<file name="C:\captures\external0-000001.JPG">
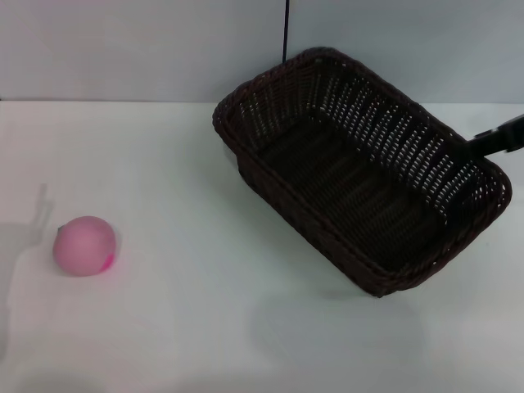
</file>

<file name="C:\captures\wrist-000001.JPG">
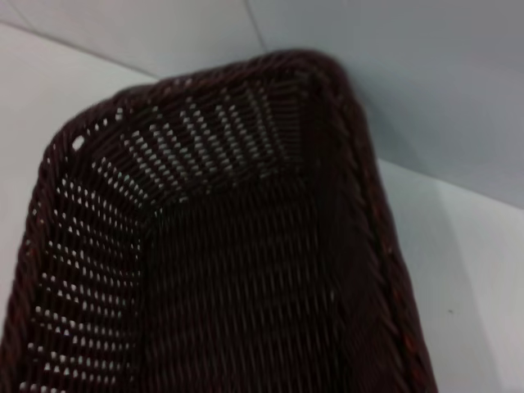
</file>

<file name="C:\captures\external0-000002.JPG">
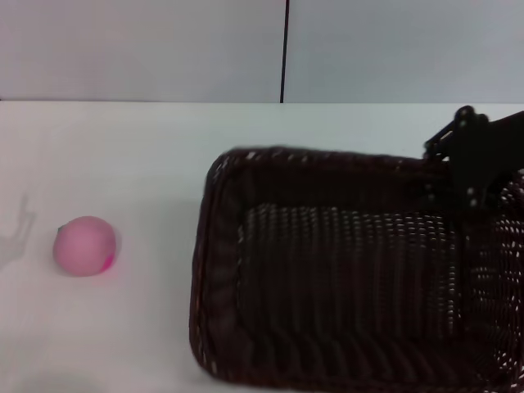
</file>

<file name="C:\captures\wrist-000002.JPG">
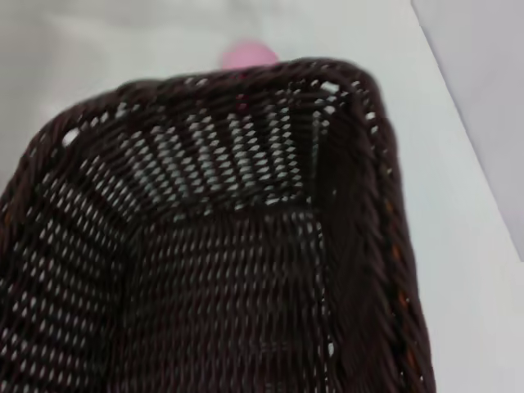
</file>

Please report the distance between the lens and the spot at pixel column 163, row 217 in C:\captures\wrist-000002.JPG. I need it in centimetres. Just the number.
42.6
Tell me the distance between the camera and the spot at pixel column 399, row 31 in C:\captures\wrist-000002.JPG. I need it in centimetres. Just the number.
64.0
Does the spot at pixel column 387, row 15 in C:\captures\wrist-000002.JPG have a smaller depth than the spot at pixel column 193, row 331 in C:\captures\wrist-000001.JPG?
no
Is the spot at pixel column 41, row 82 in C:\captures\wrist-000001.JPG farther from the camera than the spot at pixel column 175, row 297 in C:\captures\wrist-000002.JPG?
yes
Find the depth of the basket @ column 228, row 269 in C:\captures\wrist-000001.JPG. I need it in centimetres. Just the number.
42.5
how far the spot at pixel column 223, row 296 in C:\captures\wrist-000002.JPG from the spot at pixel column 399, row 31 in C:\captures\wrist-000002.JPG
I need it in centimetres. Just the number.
43.5
